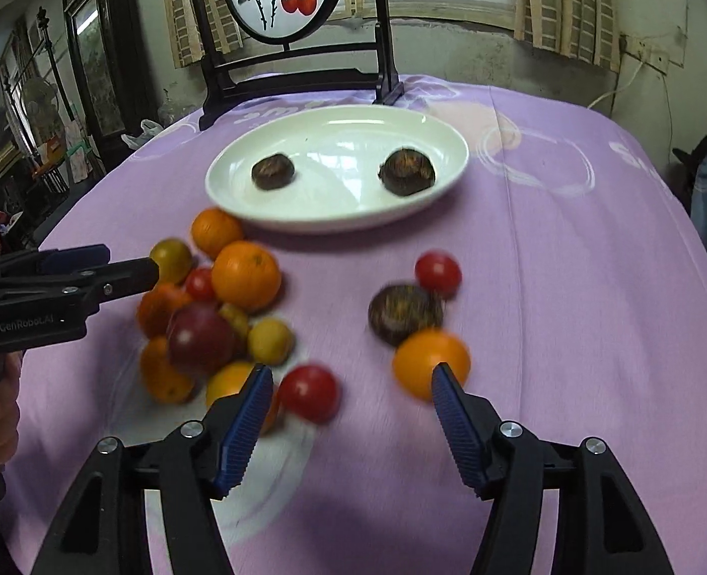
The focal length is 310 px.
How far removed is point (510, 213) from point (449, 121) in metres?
0.191

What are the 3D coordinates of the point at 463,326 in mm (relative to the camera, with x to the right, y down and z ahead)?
(66, 23, 177)

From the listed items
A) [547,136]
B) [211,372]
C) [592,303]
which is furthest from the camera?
[547,136]

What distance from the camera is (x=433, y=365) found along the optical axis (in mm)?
135

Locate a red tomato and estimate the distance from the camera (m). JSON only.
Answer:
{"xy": [309, 392], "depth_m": 0.137}

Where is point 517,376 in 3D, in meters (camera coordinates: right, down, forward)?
(0.091, 0.049, 0.151)

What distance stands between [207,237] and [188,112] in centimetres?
147.0

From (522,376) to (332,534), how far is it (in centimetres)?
13.0

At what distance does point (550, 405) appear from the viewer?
13.5 cm

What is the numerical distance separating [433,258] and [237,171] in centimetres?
23.5

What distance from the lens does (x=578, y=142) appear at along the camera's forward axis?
0.985ft

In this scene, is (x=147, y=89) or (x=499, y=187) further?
(x=147, y=89)

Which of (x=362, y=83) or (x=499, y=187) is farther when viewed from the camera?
(x=362, y=83)

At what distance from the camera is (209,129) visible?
1.507 feet

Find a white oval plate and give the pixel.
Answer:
(342, 212)

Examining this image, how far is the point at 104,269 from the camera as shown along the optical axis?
11.6 cm

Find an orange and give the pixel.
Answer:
(429, 359)

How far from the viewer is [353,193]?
0.263 m

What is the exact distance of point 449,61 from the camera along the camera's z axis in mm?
796

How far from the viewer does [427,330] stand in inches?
5.91
